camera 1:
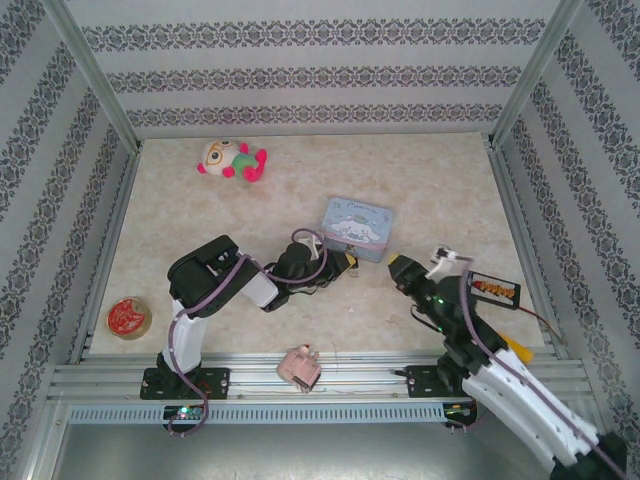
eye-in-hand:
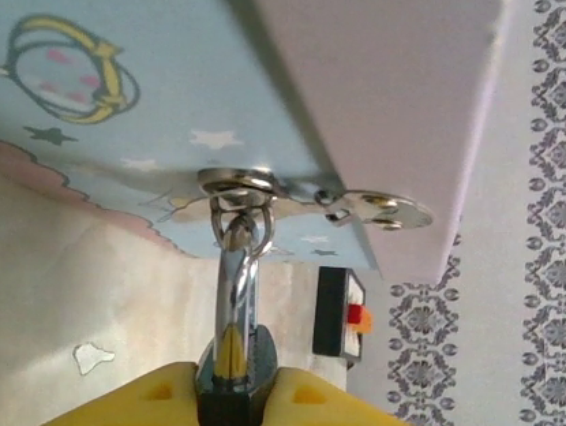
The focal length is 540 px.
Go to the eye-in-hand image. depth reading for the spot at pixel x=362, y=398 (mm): 617
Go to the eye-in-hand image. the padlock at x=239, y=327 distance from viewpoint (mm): 82
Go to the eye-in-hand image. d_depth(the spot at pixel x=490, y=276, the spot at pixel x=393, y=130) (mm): 519
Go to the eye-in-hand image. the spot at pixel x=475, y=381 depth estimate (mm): 588
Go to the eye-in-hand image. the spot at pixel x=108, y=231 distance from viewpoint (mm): 122
